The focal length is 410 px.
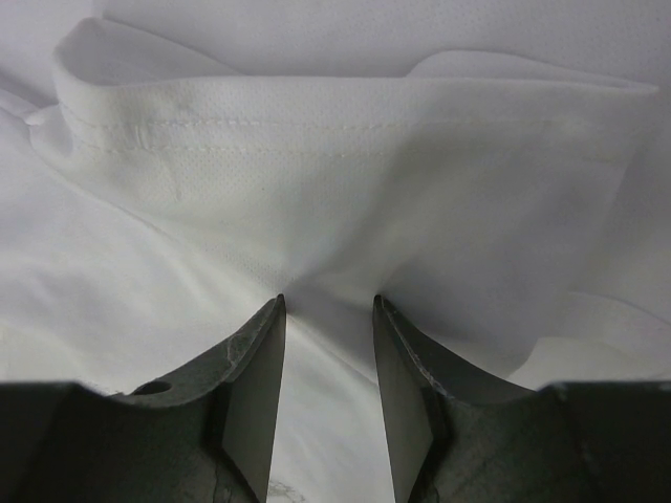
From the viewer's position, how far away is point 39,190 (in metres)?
0.16

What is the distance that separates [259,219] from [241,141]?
2.7 cm

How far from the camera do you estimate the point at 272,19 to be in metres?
0.11

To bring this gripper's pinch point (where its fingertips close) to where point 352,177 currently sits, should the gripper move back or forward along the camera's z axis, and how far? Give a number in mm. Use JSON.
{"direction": "back", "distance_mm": 26}

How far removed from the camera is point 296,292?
0.16 metres

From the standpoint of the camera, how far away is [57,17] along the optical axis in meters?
0.12

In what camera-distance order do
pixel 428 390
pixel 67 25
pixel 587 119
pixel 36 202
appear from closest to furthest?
pixel 428 390
pixel 587 119
pixel 67 25
pixel 36 202

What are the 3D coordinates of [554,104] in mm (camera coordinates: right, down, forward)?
(55, -37, 102)

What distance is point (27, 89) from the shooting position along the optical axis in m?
0.14

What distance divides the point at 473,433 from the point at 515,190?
3.43 inches

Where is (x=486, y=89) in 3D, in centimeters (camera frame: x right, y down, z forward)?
(3.9, -4.1, 10.3)

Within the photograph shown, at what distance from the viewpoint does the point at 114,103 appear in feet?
0.41

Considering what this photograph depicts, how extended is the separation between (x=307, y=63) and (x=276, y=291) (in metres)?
0.08

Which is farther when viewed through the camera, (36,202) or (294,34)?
(36,202)

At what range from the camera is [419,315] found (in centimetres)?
14.9

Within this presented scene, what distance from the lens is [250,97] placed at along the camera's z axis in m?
0.12

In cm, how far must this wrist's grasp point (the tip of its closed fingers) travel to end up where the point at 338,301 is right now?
0.9

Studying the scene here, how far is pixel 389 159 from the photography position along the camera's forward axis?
118mm

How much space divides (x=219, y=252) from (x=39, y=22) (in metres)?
0.09

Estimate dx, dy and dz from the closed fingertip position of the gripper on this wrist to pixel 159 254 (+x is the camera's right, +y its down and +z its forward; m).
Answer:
(-0.069, -0.020, 0.018)

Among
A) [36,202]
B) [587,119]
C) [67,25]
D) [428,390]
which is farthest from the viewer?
[36,202]

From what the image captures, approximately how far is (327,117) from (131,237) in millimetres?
101

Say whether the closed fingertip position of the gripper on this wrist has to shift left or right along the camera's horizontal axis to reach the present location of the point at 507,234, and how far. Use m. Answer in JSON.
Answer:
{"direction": "right", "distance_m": 0.055}

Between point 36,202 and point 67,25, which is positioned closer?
point 67,25

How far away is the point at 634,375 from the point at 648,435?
139 mm

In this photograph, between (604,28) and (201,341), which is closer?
(604,28)

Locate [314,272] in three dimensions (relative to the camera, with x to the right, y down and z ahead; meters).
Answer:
(-0.007, 0.007, 0.150)
